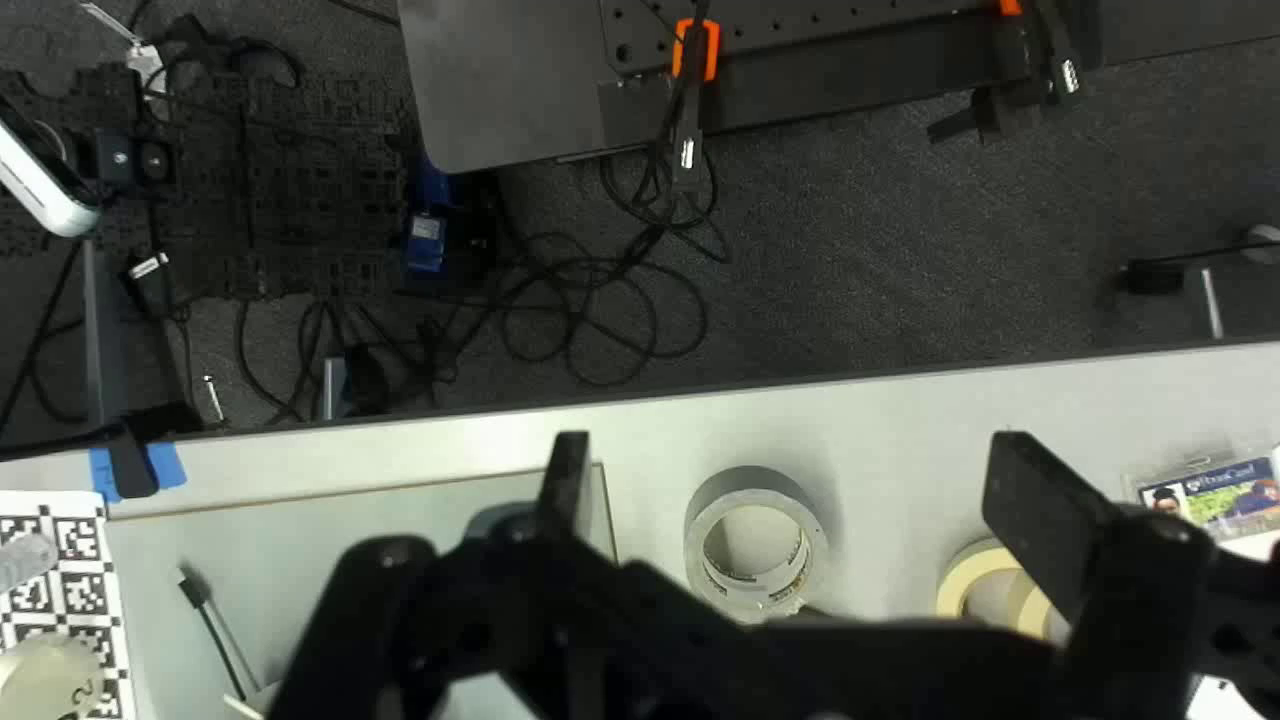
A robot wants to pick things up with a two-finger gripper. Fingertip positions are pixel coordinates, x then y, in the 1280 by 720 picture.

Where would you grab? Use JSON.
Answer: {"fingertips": [[786, 528], [834, 522]]}

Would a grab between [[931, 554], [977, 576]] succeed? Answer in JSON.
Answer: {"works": true}

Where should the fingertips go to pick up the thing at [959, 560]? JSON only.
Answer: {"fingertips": [[914, 564], [1001, 564]]}

